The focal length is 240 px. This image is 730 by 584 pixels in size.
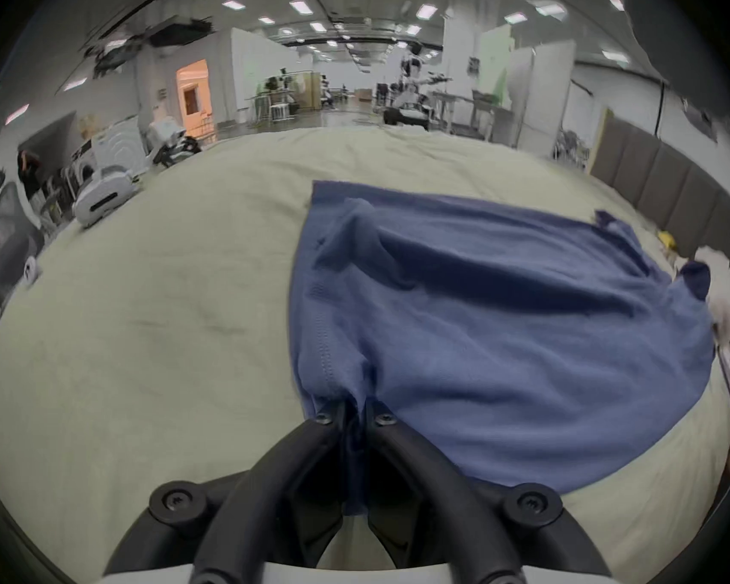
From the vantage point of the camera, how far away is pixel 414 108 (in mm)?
3178

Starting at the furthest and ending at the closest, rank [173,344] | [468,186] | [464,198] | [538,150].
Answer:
[538,150] > [468,186] > [464,198] > [173,344]

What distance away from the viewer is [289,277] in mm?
166

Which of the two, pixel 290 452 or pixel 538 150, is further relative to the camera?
pixel 538 150

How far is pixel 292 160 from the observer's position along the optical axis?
38.4 centimetres

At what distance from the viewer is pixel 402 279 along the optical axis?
16.0cm

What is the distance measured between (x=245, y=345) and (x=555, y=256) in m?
0.286

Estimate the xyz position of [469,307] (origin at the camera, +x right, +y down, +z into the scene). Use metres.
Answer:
(0.068, 0.010, 0.150)

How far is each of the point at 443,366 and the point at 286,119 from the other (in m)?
5.785

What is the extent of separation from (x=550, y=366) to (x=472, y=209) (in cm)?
17.9

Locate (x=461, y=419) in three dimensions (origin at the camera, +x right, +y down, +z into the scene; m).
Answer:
(0.048, 0.062, 0.102)

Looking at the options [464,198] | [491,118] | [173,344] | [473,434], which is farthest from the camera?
[491,118]

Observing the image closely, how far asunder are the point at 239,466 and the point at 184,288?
5.55 inches

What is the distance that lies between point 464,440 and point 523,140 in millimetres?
3654

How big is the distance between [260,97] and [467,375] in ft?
22.341

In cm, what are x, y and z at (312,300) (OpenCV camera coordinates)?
(-3.2, 0.5, 14.6)

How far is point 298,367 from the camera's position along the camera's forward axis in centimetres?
11.5

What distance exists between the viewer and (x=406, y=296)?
0.154 metres

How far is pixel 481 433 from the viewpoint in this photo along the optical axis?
0.096 m

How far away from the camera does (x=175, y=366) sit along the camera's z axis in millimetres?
112

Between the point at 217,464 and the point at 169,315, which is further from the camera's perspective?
the point at 169,315

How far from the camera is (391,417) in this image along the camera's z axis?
87mm
